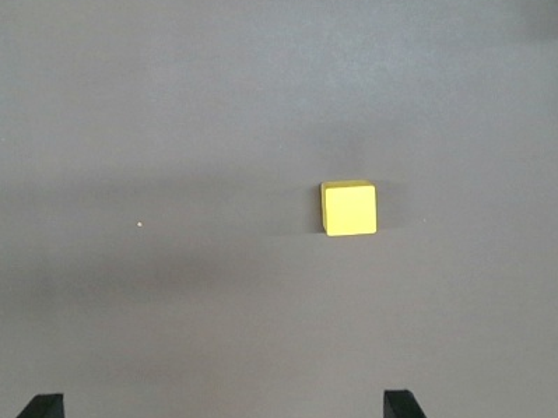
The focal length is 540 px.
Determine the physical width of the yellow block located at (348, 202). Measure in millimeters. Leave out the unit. 53
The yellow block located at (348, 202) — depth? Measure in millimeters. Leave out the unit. 543
